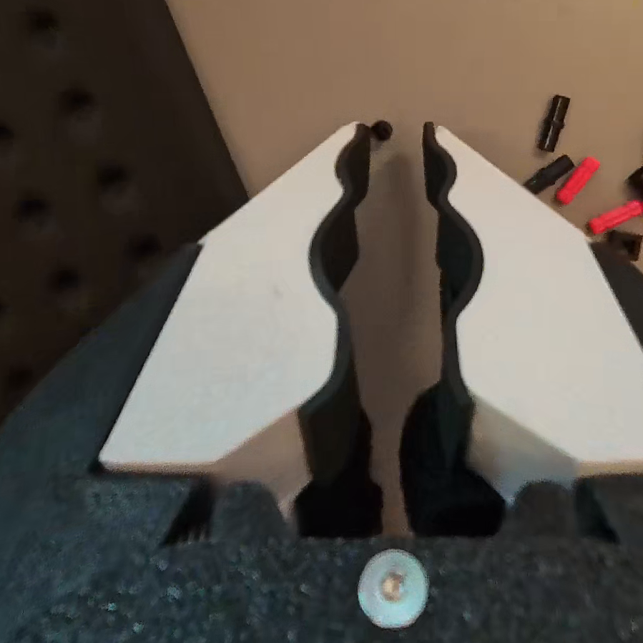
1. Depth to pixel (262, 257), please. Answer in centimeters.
Approximately 9.4 centimeters.
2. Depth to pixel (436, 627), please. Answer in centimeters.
Approximately 5.3 centimeters.
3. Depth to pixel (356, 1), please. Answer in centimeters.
Approximately 14.8 centimeters.
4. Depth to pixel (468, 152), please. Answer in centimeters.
Approximately 11.2 centimeters.
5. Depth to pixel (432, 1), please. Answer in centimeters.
Approximately 14.5 centimeters.
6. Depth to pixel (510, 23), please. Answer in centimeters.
Approximately 14.3 centimeters.
